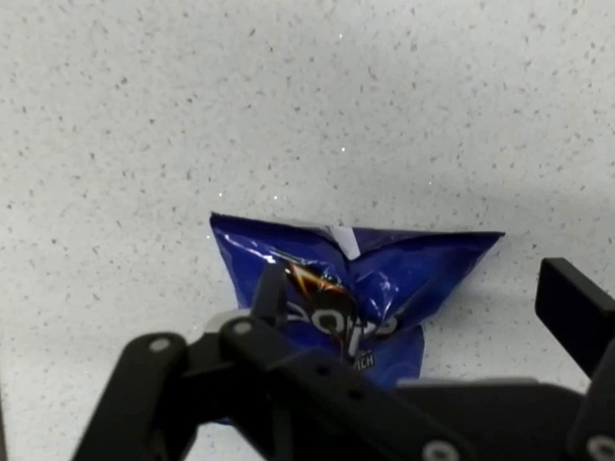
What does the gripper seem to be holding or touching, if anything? Possibly a shiny blue packet
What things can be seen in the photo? A blue packet, a black gripper and a speckled surface
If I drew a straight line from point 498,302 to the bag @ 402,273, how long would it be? 88 mm
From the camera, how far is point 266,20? 210 mm
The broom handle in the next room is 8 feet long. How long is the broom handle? The broom handle is 8 feet long.
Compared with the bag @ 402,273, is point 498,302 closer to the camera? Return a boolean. false
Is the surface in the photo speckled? Yes, it is
